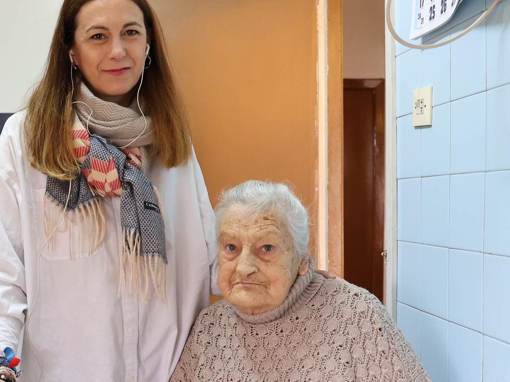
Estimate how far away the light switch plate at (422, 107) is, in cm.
159.4
